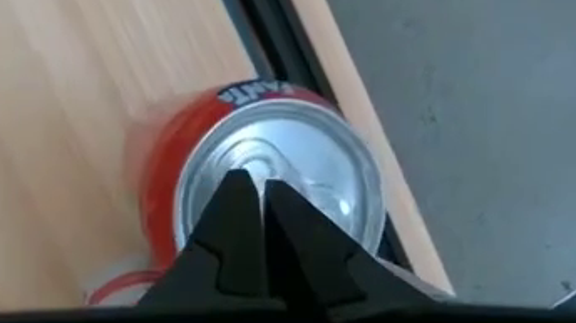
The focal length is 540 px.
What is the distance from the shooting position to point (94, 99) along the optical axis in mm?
234

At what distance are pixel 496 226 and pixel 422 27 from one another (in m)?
0.494

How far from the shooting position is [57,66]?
22.8 cm

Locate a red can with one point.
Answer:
(332,168)

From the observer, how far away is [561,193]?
1.408 m

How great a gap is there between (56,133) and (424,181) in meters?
1.123

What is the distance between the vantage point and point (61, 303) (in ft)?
0.777

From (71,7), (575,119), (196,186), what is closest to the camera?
(196,186)

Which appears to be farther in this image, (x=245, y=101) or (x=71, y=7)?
(x=71, y=7)

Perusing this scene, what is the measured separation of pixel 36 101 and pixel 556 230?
1411 millimetres

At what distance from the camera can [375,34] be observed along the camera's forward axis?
120.8 cm

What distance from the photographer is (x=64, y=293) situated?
9.32 inches

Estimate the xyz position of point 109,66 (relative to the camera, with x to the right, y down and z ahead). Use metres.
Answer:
(-0.081, -0.043, 0.235)

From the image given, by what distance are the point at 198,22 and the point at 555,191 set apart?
1340 millimetres

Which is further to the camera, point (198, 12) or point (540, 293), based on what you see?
point (540, 293)

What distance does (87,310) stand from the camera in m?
0.037

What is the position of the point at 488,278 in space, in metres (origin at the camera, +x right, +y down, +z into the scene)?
(0.453, 0.266, 1.359)

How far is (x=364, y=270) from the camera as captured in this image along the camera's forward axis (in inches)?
2.84
